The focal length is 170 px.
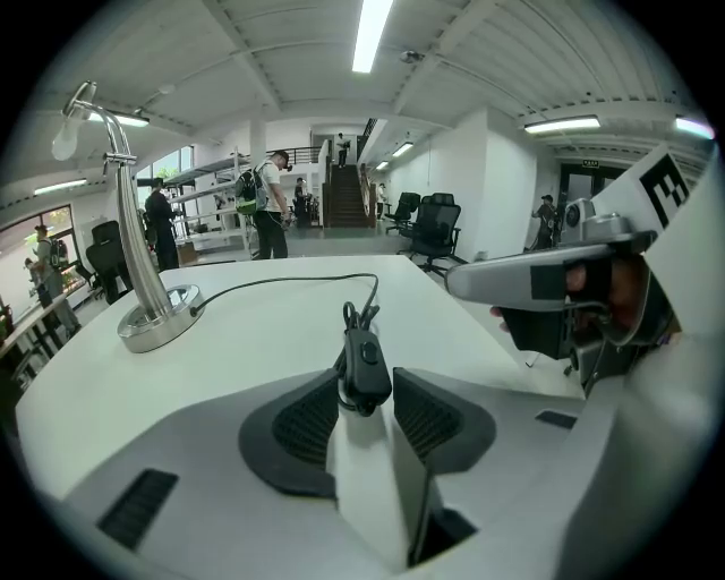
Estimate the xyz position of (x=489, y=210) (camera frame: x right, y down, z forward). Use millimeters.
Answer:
(2065, -1259, 2276)

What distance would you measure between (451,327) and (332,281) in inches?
8.23

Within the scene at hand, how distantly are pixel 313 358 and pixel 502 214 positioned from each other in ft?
11.46

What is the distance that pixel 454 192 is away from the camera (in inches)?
109.97

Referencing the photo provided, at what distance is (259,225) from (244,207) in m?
0.28

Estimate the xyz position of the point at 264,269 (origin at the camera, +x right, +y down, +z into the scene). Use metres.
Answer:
(-0.228, -0.042, 0.362)

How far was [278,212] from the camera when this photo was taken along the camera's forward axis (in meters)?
1.60

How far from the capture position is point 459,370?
0.466ft

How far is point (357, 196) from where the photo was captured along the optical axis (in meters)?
5.46

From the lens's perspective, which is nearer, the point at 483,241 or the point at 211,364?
the point at 211,364

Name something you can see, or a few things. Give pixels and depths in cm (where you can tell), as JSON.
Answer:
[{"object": "black cord", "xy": [282, 280]}, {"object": "lamp", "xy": [130, 227]}, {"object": "staircase", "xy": [346, 198], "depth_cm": 538.6}]

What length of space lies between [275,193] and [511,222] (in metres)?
3.39

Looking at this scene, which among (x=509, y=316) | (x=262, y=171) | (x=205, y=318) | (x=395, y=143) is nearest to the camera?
(x=509, y=316)

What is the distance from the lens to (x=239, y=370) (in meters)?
0.13

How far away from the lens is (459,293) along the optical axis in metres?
0.11

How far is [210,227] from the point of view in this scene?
5413 millimetres

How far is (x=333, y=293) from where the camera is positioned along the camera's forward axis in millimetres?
269

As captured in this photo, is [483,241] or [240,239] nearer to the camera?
[483,241]
